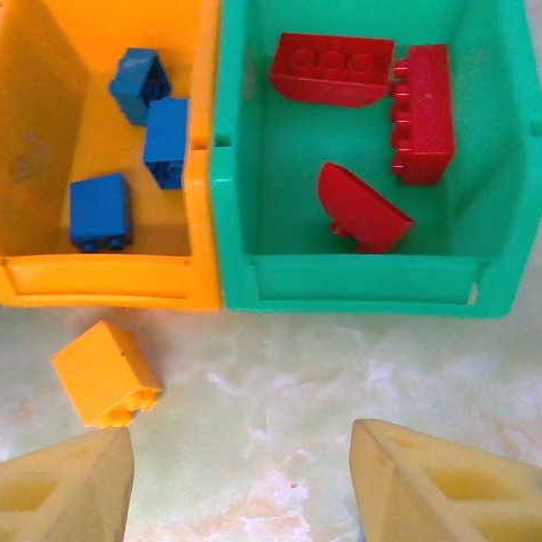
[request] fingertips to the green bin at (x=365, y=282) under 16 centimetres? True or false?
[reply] true
